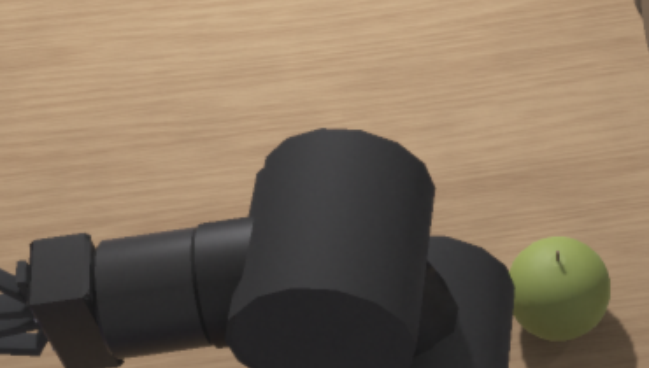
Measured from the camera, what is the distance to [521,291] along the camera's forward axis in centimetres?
132.5

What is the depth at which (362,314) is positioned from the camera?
3.301 feet

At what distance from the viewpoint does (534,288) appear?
51.89 inches

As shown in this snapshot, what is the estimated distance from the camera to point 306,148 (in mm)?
1058

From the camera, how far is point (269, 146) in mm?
1509

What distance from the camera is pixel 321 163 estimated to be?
1.05 m

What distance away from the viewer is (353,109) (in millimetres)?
1524
